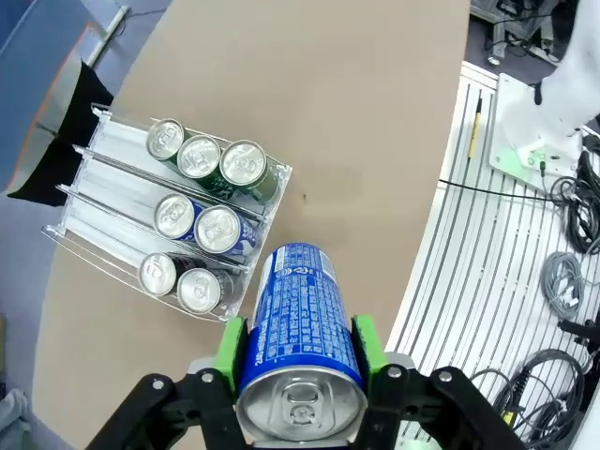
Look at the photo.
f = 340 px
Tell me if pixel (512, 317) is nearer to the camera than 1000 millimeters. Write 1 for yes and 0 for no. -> 1
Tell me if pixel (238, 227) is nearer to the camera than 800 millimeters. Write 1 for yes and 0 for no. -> 1
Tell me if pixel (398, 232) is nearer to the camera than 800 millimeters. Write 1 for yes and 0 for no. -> 1
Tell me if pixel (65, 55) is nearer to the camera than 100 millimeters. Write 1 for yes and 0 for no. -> 0
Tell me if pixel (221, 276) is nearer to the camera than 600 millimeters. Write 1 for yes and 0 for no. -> 1
